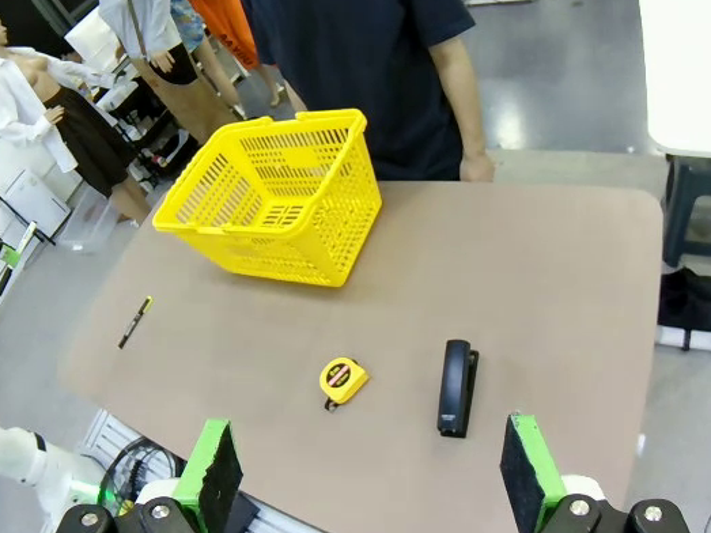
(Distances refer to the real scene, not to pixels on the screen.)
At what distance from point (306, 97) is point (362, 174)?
32.7 cm

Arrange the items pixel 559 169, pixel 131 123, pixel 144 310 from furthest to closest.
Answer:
pixel 131 123 > pixel 559 169 > pixel 144 310

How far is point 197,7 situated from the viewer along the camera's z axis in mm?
2666

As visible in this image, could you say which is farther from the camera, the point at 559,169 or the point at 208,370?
the point at 559,169

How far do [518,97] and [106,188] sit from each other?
2168 mm

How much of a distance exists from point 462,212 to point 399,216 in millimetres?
115

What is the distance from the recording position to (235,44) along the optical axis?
9.627 feet

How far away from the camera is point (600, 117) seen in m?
2.046

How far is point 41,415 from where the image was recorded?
7.827 feet

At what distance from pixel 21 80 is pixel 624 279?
2442 mm

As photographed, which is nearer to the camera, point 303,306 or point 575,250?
point 575,250

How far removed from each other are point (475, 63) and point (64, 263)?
3.169 m

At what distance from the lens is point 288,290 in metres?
0.848

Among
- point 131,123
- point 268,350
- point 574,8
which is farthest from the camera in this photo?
point 131,123

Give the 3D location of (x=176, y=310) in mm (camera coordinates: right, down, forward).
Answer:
(-363, 88, 952)

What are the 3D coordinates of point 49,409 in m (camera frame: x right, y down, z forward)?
(-1.764, 0.815, 2.379)

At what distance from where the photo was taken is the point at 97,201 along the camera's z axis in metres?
3.441

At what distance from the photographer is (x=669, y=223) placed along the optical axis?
139.0cm

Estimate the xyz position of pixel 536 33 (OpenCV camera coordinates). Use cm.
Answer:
(109.9, -143.3, 265.3)

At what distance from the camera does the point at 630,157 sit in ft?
6.048

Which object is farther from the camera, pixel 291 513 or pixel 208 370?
pixel 208 370

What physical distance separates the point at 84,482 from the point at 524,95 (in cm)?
244.7

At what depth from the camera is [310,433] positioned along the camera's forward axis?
66.7cm
